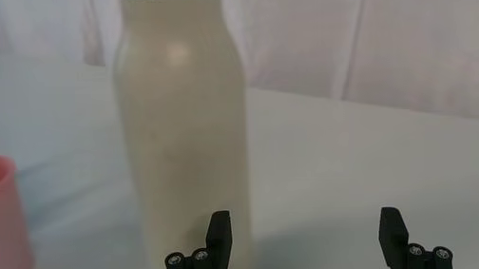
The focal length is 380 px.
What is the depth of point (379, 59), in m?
0.574
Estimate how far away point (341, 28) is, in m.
0.575
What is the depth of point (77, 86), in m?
0.625
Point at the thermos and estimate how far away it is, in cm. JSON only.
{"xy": [178, 124], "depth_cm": 18.7}
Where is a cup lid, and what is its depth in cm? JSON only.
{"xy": [1, 226], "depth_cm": 23.6}
